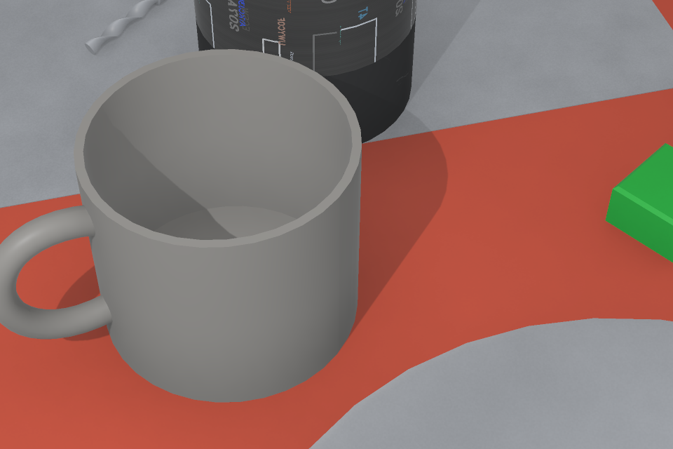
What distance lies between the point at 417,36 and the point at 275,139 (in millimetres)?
131

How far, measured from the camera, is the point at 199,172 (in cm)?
47.0

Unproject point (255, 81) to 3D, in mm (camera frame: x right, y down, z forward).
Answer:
(-28, -49, 439)

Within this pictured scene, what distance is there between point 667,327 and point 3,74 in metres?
0.294

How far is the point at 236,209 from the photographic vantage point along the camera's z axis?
19.08 inches

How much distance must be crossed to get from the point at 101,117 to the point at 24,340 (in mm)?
87

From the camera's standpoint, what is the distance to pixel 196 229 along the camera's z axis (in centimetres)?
47.7

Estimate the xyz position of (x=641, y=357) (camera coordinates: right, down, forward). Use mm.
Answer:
(100, 44, 422)

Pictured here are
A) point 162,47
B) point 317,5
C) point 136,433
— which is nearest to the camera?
point 136,433

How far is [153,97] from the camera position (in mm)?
435

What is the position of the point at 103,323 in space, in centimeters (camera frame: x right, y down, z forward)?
(-7.8, 3.3, 42.9)

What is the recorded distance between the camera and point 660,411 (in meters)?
0.414

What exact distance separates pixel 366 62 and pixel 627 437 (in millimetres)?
170

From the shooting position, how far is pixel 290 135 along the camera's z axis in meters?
0.451

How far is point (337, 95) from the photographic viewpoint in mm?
418

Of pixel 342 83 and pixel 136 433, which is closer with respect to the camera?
pixel 136 433

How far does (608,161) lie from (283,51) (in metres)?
0.138

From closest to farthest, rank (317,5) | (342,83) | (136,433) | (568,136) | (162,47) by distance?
(136,433), (317,5), (342,83), (568,136), (162,47)

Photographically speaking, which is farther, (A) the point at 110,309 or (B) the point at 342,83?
(B) the point at 342,83

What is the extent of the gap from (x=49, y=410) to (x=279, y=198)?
11.5 cm

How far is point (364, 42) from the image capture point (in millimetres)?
477

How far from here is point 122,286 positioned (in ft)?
1.323
